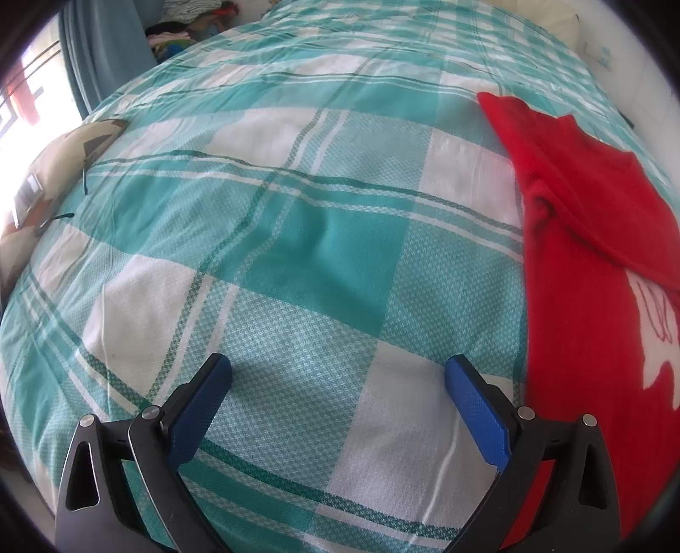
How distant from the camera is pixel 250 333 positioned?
0.370 feet

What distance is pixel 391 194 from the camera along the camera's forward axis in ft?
0.490

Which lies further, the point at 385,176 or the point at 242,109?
the point at 242,109

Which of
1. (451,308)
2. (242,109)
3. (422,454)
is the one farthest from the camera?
(242,109)

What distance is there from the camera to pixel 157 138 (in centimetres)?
21.8

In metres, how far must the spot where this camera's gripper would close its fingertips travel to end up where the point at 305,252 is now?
0.053

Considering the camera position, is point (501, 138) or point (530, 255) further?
point (501, 138)

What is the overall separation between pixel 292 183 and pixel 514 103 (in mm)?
248

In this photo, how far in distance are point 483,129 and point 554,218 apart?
104mm

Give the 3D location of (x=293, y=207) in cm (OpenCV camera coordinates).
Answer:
(-2.6, -4.4, 14.8)

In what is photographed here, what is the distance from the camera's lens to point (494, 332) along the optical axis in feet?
0.352

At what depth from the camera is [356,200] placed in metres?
0.148

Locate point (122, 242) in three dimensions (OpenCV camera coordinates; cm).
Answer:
(-17.1, -3.3, 15.7)

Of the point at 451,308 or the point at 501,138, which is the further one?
the point at 501,138

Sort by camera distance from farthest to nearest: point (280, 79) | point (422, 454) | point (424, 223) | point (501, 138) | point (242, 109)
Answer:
point (280, 79)
point (242, 109)
point (501, 138)
point (424, 223)
point (422, 454)

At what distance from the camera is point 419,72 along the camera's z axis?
22.7 cm

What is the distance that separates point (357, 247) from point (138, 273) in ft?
0.450

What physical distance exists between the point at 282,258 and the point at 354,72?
0.254 metres

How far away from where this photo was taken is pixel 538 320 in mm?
104

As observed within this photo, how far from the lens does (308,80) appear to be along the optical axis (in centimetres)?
23.0

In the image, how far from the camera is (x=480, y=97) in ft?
0.569

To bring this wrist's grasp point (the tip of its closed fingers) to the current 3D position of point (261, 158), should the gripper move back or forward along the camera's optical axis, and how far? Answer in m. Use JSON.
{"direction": "forward", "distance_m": 0.042}

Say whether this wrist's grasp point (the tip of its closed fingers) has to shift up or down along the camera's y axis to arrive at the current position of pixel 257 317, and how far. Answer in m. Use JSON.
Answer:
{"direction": "up", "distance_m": 0.019}

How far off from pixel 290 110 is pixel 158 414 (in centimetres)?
24.0

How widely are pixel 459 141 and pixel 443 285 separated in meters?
0.133

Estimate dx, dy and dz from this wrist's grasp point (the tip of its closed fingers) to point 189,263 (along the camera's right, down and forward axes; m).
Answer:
(-0.084, -0.046, 0.002)

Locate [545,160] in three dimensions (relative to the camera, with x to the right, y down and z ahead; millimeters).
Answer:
(157, -92, 134)
